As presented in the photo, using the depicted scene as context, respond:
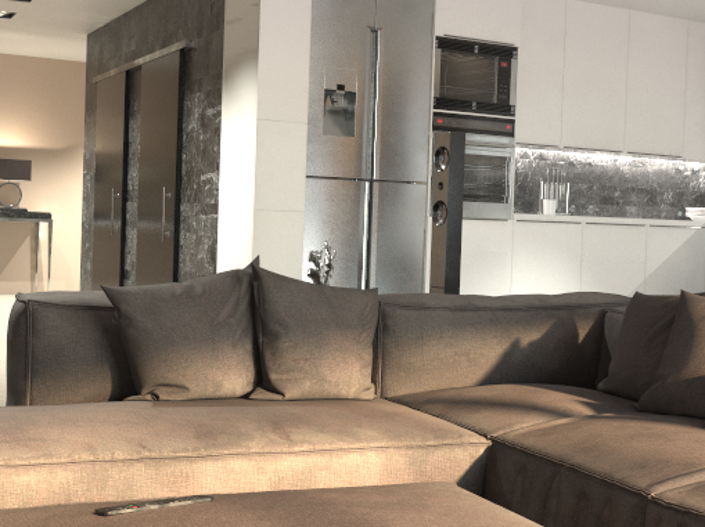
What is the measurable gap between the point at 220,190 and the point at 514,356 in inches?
149

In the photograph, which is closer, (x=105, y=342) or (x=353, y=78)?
(x=105, y=342)

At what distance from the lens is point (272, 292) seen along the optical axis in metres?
3.43

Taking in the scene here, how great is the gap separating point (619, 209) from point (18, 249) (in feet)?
21.9

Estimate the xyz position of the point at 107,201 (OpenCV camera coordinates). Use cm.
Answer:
(-200, -51, 1002)

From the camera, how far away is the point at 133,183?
939cm

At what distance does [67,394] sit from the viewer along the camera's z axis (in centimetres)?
342

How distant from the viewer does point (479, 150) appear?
770cm

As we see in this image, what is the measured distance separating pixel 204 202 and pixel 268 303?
4.34m

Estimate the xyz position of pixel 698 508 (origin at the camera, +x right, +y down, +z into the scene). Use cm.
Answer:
(69, 49, 242)

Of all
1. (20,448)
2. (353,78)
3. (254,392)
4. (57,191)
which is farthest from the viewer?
(57,191)

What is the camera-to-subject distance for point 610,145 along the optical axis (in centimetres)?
866

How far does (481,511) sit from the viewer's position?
7.36 ft

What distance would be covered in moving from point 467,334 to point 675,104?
18.6ft

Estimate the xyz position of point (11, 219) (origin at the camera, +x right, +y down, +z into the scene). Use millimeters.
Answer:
(-3444, -450, 12398)

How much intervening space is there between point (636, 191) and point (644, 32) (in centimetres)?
123

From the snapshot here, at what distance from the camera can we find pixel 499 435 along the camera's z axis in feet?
10.4

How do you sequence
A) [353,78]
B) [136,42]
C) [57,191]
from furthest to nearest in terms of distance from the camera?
1. [57,191]
2. [136,42]
3. [353,78]

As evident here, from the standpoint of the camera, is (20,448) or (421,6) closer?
(20,448)

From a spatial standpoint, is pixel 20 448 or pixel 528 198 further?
pixel 528 198

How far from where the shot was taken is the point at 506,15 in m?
7.76

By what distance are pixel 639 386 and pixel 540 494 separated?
0.79 metres

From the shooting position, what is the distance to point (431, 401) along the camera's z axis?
3615 millimetres
